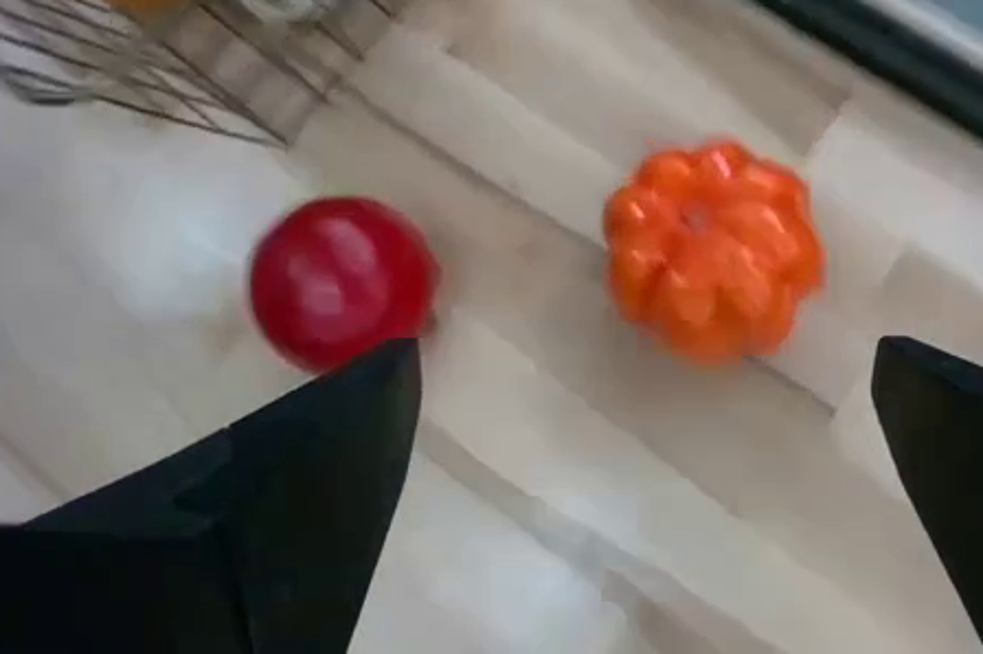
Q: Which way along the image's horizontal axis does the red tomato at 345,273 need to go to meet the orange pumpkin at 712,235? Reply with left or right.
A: Right.
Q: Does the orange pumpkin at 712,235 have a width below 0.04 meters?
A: No.
